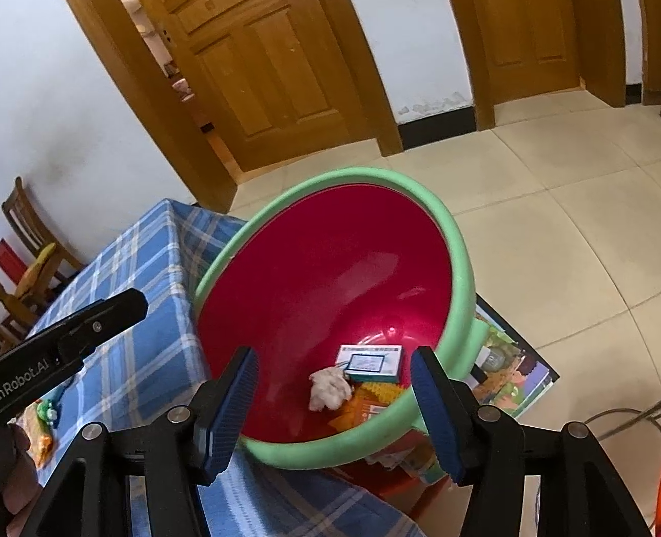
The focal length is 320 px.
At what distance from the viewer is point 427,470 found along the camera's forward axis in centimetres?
32.3

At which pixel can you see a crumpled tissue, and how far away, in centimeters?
(327, 389), 38.1 centimeters

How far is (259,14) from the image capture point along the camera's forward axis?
102.4cm

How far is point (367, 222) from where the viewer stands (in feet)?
1.005

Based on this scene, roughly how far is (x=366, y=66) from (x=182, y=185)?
979mm

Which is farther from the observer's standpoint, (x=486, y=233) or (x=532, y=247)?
(x=486, y=233)

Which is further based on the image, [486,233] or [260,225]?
[486,233]

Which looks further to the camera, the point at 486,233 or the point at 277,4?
the point at 277,4

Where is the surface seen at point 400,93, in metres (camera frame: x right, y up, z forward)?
(0.272, 0.692, 1.095)

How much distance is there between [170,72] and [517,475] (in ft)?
6.233

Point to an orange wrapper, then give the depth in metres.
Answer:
[370, 404], 0.364 metres

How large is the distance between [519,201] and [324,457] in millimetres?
1008

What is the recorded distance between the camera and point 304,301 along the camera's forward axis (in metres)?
0.388

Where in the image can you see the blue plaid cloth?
(142, 283)

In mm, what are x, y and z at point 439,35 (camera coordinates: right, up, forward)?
(402, 874, 902)

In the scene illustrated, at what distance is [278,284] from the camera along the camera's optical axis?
355mm

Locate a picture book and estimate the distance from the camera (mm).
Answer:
(514, 371), 350 mm

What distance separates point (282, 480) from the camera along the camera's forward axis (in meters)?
0.181

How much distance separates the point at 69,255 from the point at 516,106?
8.589 ft

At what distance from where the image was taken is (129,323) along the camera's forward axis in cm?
14.3

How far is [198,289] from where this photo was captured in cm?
29.0
